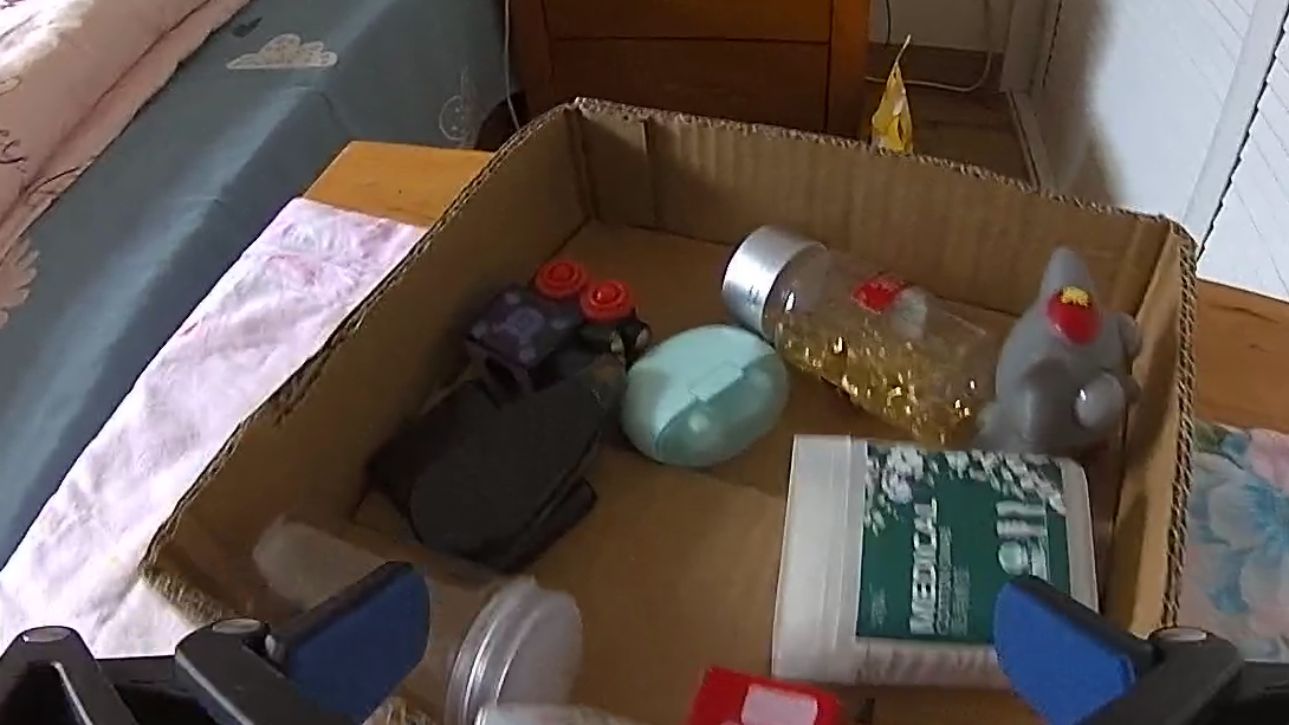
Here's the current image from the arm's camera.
Question: To get the bottle at pixel <847, 322> more centred, should the arm rotate the camera a bit left?
A: no B: yes
Answer: A

Question: Measuring in pixels up from the bottom edge of the photo, is the white label at pixel <775, 711> at a greater height than the bottle at pixel <847, 322>?
A: no B: yes
Answer: A

Question: Scanning this photo from bottom to top, which of the bottle at pixel <847, 322> or the white label at pixel <775, 711> do you reach last?
A: the bottle B: the white label
Answer: A

